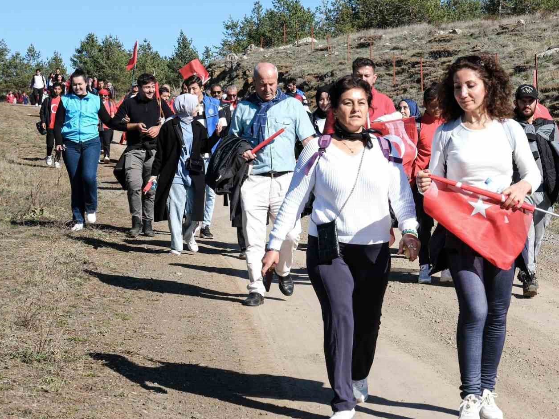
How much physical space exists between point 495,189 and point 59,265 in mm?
6265

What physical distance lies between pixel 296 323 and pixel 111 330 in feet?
5.64

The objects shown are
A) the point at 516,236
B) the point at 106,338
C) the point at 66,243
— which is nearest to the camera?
the point at 516,236

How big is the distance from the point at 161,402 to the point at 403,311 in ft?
11.3

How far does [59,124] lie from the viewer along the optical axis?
12.6 meters

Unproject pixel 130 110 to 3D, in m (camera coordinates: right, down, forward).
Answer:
(-2.29, -1.53, 12.73)

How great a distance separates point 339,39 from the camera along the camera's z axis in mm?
62735

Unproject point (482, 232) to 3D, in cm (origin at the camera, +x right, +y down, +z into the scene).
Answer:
(122, 14, 495)

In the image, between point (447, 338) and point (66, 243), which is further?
point (66, 243)

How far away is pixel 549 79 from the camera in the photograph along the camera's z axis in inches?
1143

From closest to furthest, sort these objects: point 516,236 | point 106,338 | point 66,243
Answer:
1. point 516,236
2. point 106,338
3. point 66,243

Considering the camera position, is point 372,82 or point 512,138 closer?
point 512,138

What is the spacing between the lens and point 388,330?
7.61m

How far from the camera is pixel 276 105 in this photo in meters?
8.33

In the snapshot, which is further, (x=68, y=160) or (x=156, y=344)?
(x=68, y=160)

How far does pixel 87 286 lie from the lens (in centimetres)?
891

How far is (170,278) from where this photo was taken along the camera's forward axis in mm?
9914

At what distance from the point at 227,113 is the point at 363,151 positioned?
341 inches

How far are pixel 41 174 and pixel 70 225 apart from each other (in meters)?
7.88

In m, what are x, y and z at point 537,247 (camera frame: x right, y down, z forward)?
(2.97, 0.44, 9.43)

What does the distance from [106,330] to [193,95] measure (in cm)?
480

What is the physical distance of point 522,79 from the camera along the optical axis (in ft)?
103

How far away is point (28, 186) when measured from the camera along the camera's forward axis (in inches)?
698
